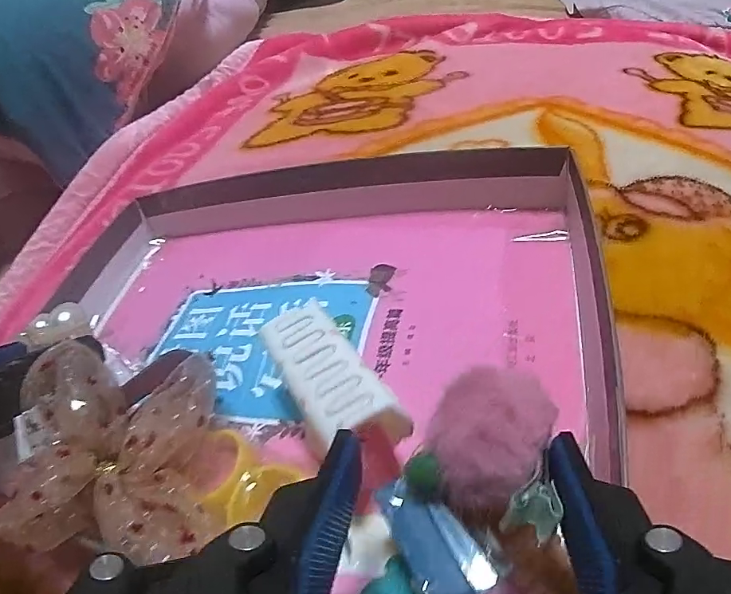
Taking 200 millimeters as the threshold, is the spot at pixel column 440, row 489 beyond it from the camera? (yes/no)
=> No.
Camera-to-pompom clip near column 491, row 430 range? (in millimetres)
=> ~118 millimeters.
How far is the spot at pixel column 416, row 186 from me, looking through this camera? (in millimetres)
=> ~273 millimeters.
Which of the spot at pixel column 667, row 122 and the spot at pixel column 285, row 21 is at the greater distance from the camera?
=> The spot at pixel column 285, row 21.
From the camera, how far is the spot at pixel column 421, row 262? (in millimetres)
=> ~248 millimeters.
